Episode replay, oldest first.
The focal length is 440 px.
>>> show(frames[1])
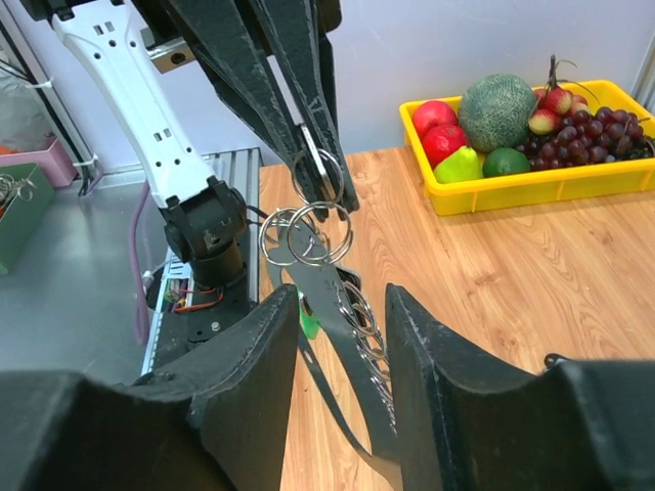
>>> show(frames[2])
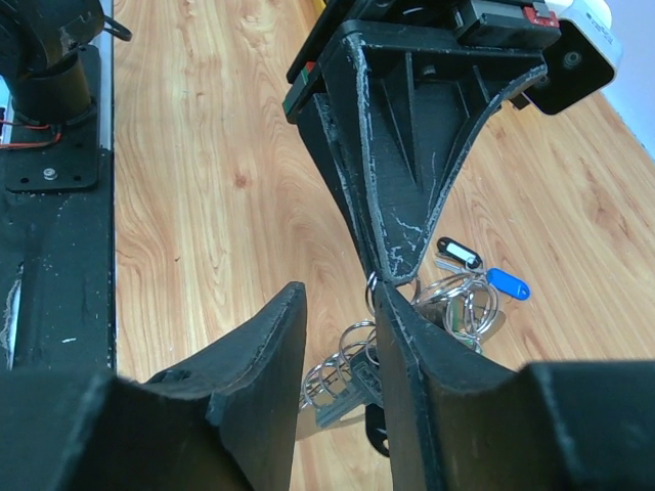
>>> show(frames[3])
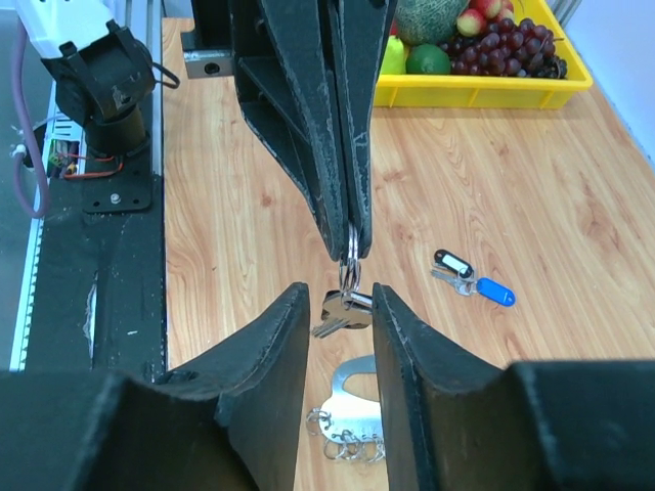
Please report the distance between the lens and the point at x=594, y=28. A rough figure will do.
76 cm.
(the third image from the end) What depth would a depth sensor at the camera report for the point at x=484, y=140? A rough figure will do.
67 cm.
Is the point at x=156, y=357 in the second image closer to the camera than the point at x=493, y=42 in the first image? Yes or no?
Yes.
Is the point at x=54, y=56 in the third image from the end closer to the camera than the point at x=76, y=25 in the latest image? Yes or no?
No.
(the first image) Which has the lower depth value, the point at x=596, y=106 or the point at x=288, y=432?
The point at x=288, y=432.
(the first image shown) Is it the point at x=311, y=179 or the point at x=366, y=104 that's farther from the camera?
The point at x=366, y=104.
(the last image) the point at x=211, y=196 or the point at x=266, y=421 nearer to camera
The point at x=266, y=421.
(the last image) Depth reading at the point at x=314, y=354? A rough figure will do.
45 cm.
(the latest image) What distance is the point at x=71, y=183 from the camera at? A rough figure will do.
50 cm.
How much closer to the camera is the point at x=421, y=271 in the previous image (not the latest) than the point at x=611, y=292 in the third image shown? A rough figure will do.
10 cm.
